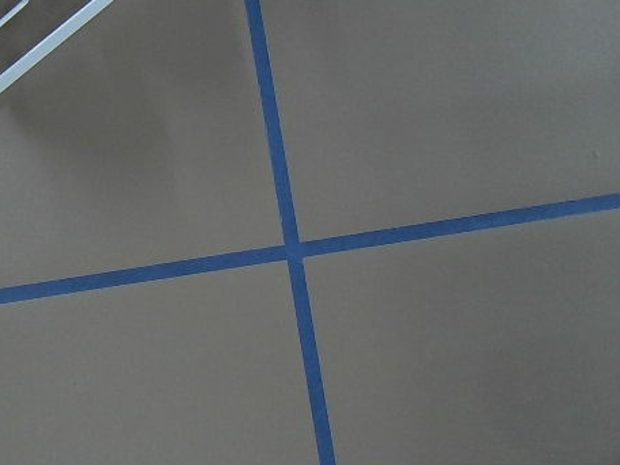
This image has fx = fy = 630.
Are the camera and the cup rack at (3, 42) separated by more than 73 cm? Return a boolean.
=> False
